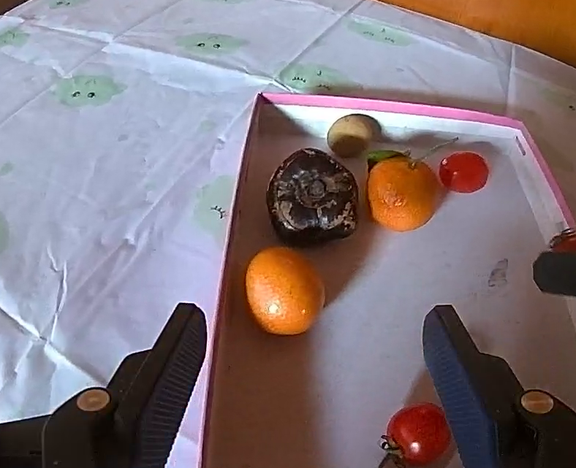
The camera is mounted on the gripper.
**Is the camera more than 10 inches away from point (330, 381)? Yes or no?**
No.

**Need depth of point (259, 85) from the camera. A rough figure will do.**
13 inches.

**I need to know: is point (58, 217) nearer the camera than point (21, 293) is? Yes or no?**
No.

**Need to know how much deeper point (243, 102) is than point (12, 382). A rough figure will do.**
6 inches.

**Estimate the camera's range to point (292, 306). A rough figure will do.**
7 inches.

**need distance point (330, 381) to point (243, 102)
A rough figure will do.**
8 inches.

